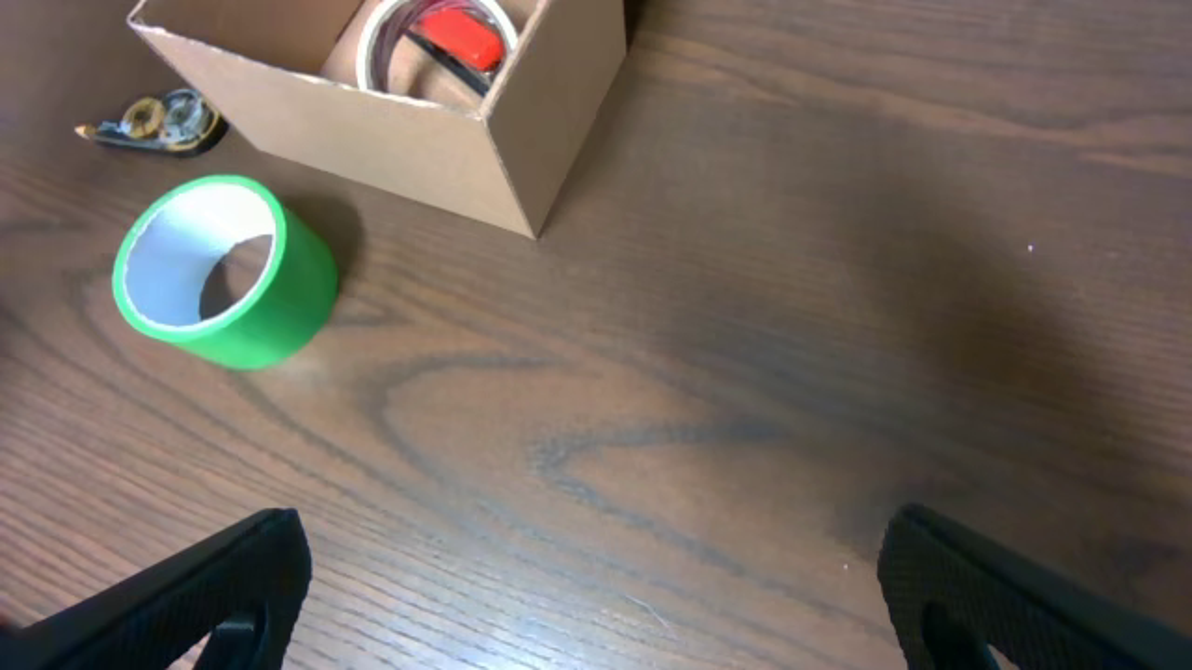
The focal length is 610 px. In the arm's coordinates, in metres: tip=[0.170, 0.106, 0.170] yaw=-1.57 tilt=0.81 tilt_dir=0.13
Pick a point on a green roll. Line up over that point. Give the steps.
Green roll: pixel (224, 270)
Going straight down, the gripper lands at: (644, 562)
Offset right in the image ≈ -0.235 m
Offset up in the image ≈ 0.152 m
Image right, in the arm's axes = (cos(yaw), sin(yaw)) = (cos(-1.57), sin(-1.57)) = (0.001, -1.000)
Image up, in the arm's axes = (-sin(yaw), cos(yaw)) = (1.000, 0.001)
Move = offset right · image right + offset up · image up = -0.235 · (0.001, -1.000) + 0.152 · (1.000, 0.001) = (0.152, 0.235) m
Goal = tip + move = (0.170, 0.106) + (0.152, 0.235) = (0.322, 0.341) m
Length of the move = √(0.152² + 0.235²) = 0.280 m
Lined up to begin with (within 0.02 m)? 0.280 ≥ 0.02, so no
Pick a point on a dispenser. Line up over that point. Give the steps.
Dispenser: pixel (159, 121)
Going straight down, the gripper lands at: (644, 562)
Offset right in the image ≈ -0.295 m
Offset up in the image ≈ 0.252 m
Image right, in the arm's axes = (cos(yaw), sin(yaw)) = (cos(-1.57), sin(-1.57)) = (0.001, -1.000)
Image up, in the arm's axes = (-sin(yaw), cos(yaw)) = (1.000, 0.001)
Move = offset right · image right + offset up · image up = -0.295 · (0.001, -1.000) + 0.252 · (1.000, 0.001) = (0.252, 0.295) m
Goal = tip + move = (0.170, 0.106) + (0.252, 0.295) = (0.422, 0.401) m
Length of the move = √(0.252² + 0.295²) = 0.388 m
Lined up to begin with (within 0.02 m)? 0.388 ≥ 0.02, so no
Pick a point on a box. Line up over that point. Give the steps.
Box: pixel (401, 112)
Going straight down, the gripper lands at: (644, 562)
Offset right in the image ≈ -0.091 m
Offset up in the image ≈ 0.170 m
Image right, in the arm's axes = (cos(yaw), sin(yaw)) = (cos(-1.57), sin(-1.57)) = (0.001, -1.000)
Image up, in the arm's axes = (-sin(yaw), cos(yaw)) = (1.000, 0.001)
Move = offset right · image right + offset up · image up = -0.091 · (0.001, -1.000) + 0.170 · (1.000, 0.001) = (0.170, 0.091) m
Goal = tip + move = (0.170, 0.106) + (0.170, 0.091) = (0.340, 0.197) m
Length of the move = √(0.170² + 0.091²) = 0.193 m
Lined up to begin with (within 0.02 m)? 0.193 ≥ 0.02, so no
